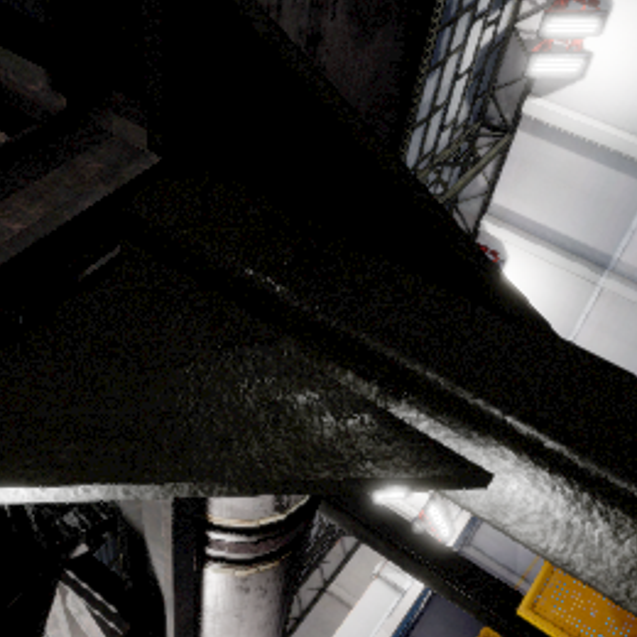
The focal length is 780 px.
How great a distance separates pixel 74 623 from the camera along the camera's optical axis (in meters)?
3.19

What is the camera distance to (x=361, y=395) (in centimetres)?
103

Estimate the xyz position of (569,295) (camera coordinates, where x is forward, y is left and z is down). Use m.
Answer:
(25.13, -7.54, -0.58)

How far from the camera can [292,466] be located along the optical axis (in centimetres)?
94

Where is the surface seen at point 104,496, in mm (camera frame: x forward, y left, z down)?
(895, 257, 213)

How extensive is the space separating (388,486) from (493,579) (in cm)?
934

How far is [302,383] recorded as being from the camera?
1.03 meters

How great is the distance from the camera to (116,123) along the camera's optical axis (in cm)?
123

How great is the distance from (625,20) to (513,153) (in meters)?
4.51

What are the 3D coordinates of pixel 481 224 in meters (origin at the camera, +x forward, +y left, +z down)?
(25.20, -4.87, -2.78)

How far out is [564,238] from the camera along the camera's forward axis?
24171 millimetres

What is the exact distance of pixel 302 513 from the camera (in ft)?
7.49

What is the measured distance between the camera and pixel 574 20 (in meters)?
20.1

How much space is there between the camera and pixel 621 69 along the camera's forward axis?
2080 cm
